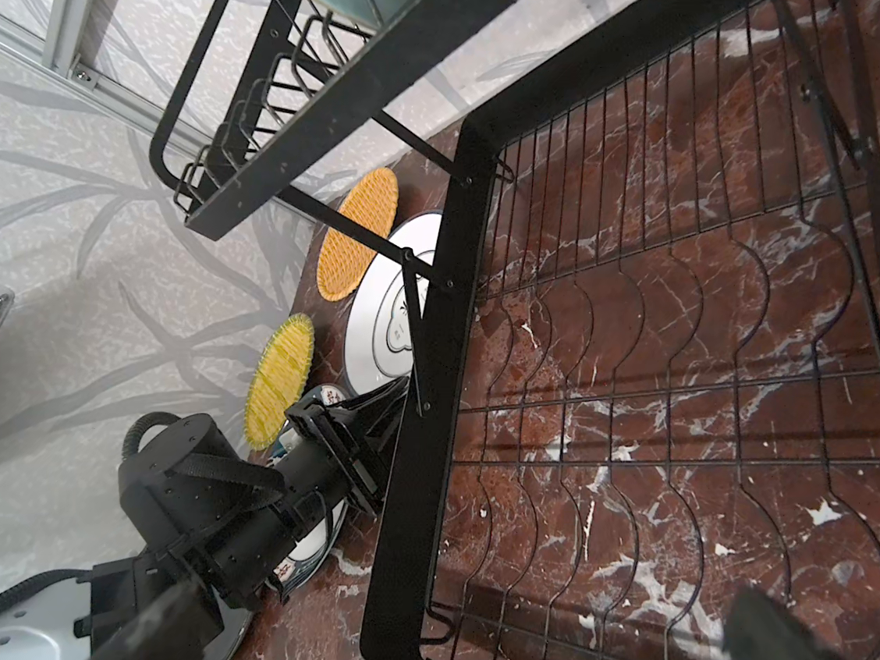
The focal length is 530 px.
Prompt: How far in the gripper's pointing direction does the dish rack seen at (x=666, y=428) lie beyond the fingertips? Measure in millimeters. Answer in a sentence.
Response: For the fingertips to be even with the dish rack seen at (x=666, y=428), the arm must advance 189 mm.

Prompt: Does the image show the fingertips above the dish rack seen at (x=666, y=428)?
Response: No.

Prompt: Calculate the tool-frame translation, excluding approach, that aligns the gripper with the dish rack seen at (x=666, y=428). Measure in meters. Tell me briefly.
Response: Go 0.121 m to the right and 0.111 m down.

